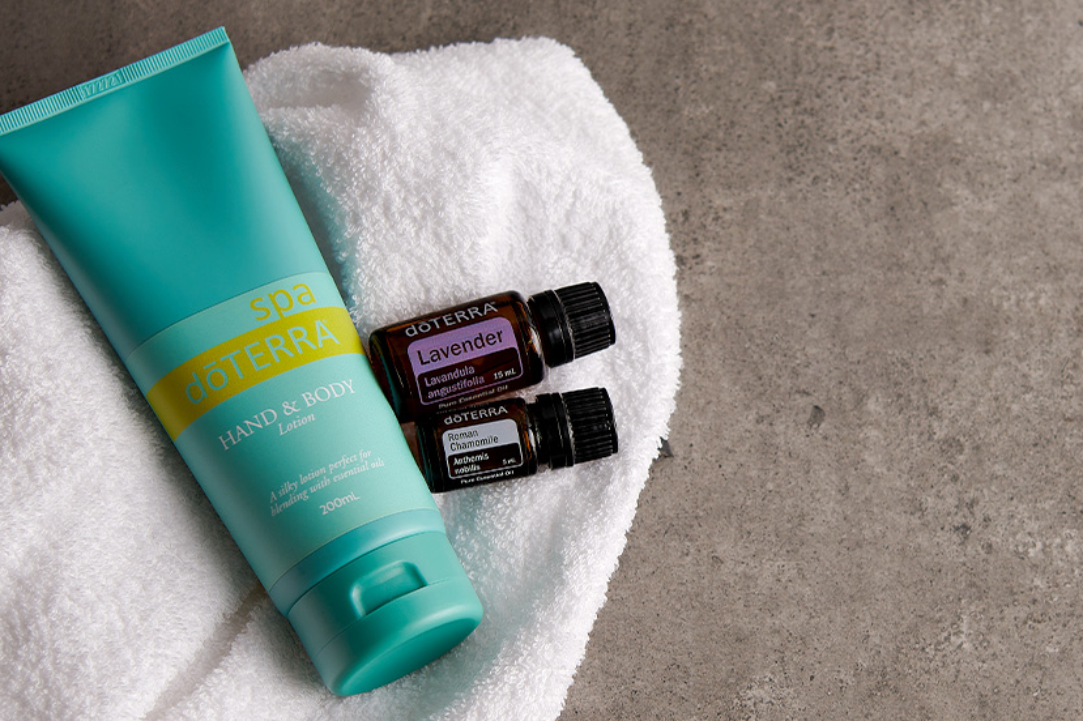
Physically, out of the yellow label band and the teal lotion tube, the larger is the teal lotion tube.
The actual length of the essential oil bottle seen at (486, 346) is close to 2.9 inches.
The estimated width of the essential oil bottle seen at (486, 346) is 1.1 inches.
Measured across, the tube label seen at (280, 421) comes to 2.3 inches.
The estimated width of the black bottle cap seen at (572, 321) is 0.8 inches.
